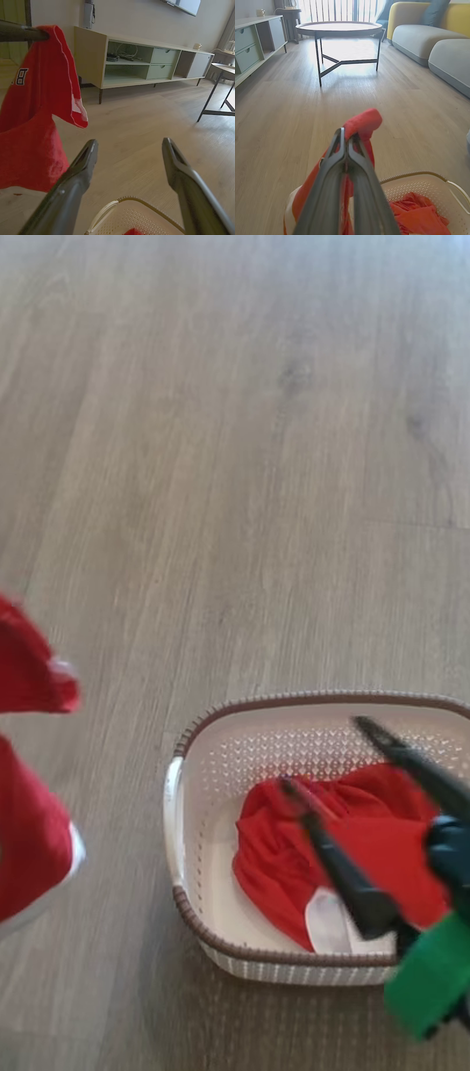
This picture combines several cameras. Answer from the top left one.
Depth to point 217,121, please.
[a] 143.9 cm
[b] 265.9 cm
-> [a]
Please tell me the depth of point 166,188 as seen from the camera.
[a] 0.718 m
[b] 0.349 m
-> [a]
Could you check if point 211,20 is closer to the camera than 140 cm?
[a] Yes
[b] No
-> [b]
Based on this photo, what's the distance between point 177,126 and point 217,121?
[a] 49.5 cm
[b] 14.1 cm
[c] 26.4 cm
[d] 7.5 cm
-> [a]
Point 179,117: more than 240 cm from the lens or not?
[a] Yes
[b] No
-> [b]
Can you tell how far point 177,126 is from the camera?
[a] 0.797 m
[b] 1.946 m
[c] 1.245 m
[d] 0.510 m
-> [c]
